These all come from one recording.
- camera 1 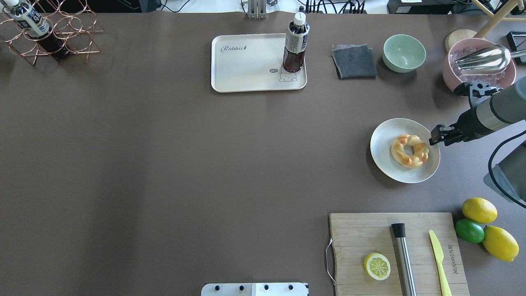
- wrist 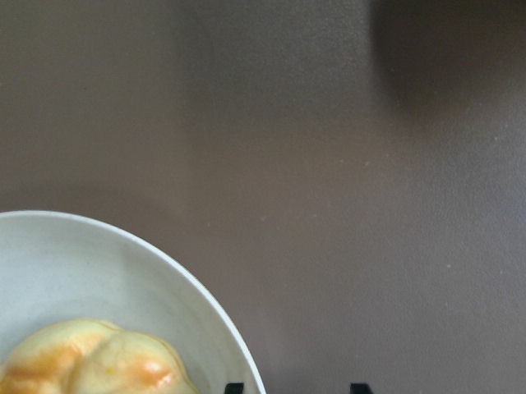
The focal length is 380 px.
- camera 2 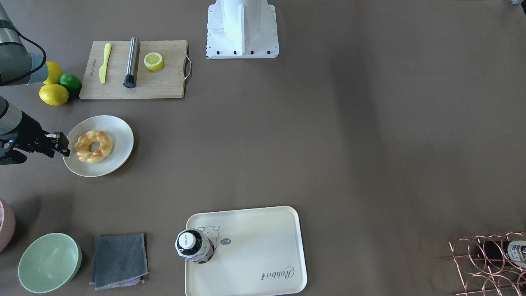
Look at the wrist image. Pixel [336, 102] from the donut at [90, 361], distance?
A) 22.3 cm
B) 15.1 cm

B

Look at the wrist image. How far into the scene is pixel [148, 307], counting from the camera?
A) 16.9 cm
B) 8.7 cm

A

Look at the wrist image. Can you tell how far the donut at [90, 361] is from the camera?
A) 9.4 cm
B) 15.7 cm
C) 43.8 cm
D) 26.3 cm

B

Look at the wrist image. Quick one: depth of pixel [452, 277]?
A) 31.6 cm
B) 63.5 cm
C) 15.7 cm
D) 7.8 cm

C

